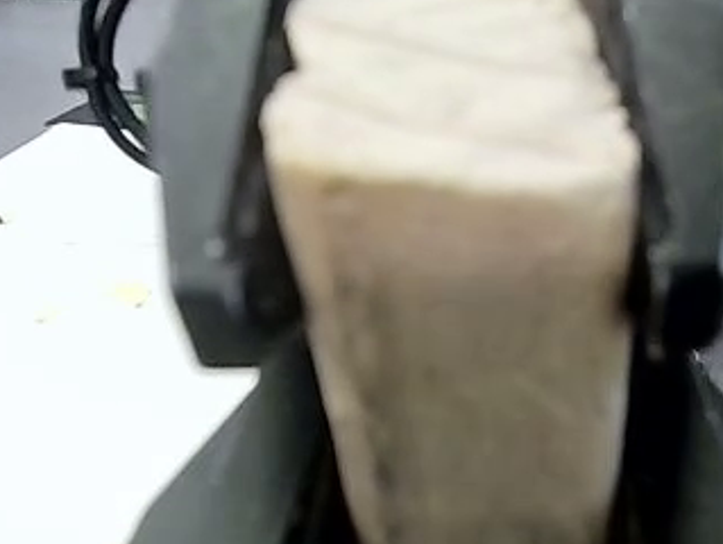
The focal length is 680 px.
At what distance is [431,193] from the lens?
0.050 metres

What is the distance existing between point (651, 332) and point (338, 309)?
2.4 centimetres

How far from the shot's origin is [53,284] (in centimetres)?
64.8

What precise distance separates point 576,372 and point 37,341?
58.2cm

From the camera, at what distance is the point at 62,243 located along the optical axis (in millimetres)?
726

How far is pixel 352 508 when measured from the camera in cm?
6.3

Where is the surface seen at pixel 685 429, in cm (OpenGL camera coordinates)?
(3.0, -1.5, -6.0)

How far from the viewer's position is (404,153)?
52mm

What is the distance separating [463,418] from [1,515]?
0.434 metres

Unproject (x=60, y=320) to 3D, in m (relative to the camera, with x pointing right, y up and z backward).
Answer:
(-0.245, -0.040, -0.597)

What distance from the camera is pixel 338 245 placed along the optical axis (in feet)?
0.175

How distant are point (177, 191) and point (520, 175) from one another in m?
0.028

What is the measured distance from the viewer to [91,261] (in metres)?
0.692

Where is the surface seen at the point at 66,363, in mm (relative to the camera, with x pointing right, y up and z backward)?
(-218, -69, -544)

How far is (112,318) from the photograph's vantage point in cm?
60.2

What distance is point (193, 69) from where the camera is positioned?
0.066 metres

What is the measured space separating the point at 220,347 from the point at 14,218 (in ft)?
2.630
